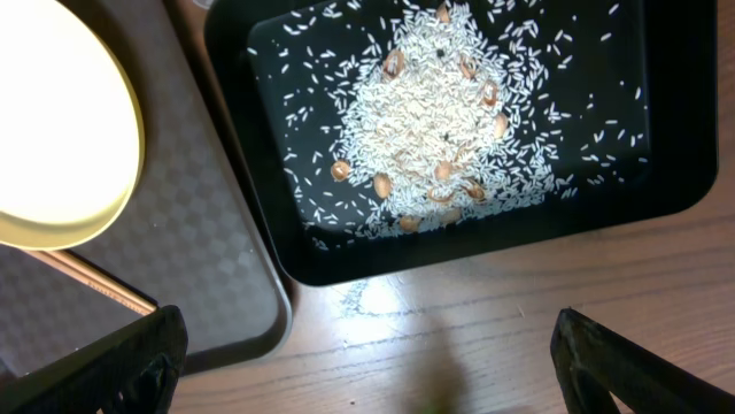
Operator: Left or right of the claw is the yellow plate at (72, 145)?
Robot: left
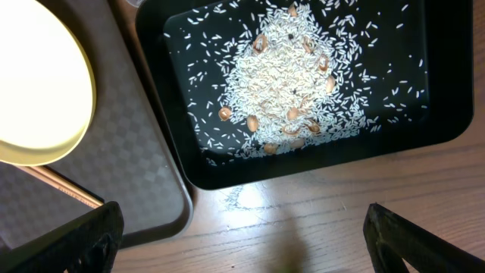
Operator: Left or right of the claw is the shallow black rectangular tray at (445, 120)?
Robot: right
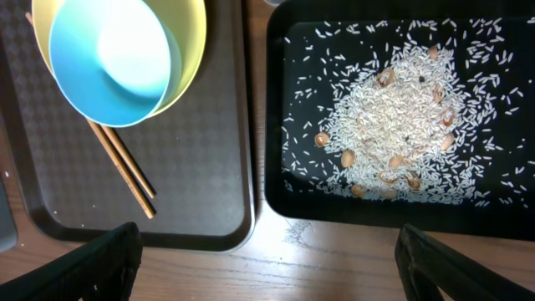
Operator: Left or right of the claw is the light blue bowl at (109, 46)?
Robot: left
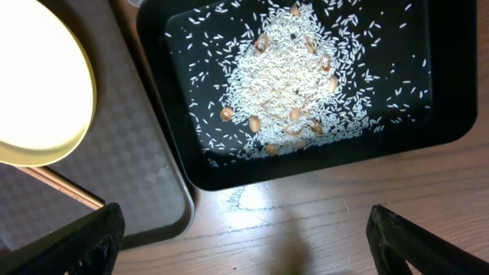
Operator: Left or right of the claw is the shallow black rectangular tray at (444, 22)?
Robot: right
